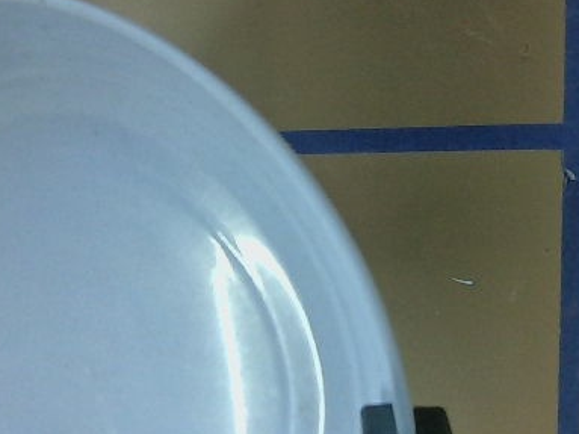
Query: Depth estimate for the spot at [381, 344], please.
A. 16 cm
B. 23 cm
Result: A
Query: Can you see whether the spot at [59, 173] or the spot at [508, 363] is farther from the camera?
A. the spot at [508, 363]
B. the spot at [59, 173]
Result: A
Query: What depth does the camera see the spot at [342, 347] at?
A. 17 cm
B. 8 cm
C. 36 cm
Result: A
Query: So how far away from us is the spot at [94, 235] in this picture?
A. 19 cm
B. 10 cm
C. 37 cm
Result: A
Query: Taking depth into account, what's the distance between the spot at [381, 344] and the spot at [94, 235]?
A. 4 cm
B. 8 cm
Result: B
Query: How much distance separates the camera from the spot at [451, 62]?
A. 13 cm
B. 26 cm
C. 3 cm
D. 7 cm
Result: B
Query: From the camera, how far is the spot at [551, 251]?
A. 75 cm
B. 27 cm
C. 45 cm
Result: B
